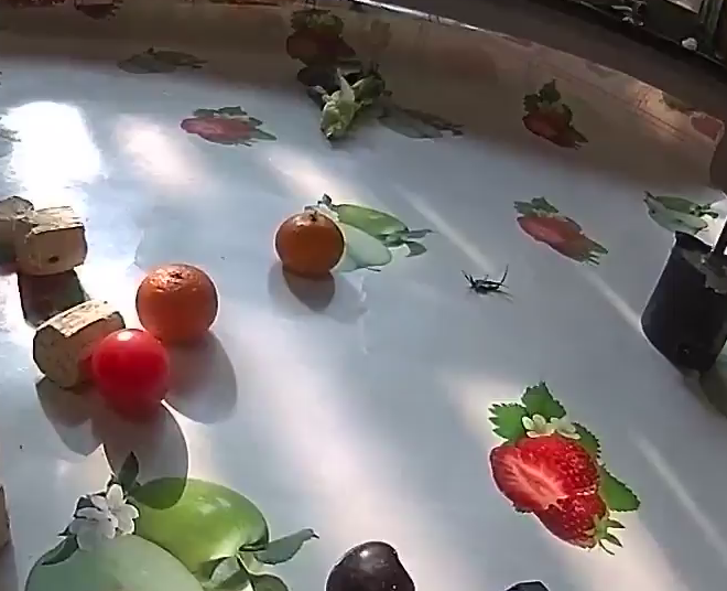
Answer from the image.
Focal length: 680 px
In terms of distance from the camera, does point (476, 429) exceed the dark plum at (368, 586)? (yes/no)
yes
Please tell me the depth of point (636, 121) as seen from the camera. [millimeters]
approximately 718 millimeters
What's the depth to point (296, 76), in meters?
approximately 0.684 meters
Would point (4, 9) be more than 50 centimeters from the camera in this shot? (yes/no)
yes
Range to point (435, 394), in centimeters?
approximately 30.8 centimeters
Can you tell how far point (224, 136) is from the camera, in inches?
approximately 20.0 inches
